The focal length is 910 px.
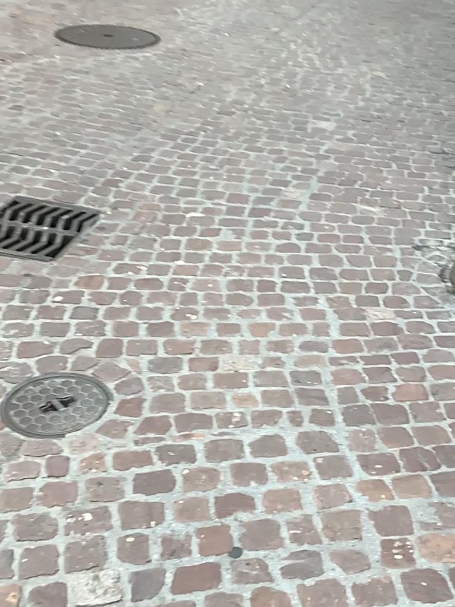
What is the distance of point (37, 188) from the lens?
3962mm

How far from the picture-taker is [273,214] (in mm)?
3767

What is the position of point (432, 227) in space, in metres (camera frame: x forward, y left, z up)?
(3.68, -0.84, 0.31)

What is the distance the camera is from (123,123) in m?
4.70

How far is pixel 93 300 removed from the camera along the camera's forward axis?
3099 mm

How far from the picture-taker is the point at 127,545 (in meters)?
2.06

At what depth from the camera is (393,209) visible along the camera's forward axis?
3833 mm

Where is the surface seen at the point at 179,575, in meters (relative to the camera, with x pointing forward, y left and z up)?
(1.98, 0.10, -0.58)

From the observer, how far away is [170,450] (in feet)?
7.78

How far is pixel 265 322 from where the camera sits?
2.96m

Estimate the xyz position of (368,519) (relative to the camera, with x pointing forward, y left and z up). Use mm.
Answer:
(2131, -330, -505)

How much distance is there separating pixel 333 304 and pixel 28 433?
113 centimetres

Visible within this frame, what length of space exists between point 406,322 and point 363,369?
1.10ft

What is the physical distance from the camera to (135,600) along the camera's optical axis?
192cm
